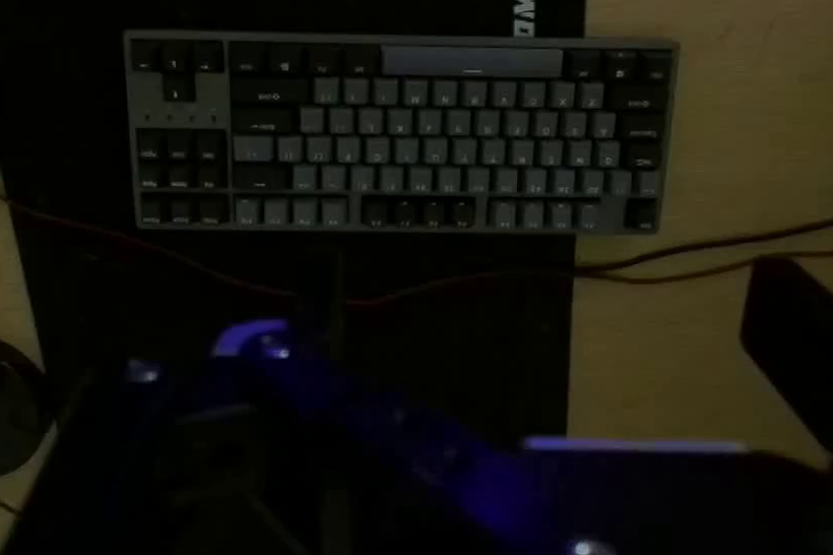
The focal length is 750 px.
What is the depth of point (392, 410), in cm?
9.4
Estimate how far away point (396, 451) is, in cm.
8.6
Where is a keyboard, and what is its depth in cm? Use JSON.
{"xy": [305, 131], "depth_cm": 49.0}
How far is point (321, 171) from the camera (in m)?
0.496
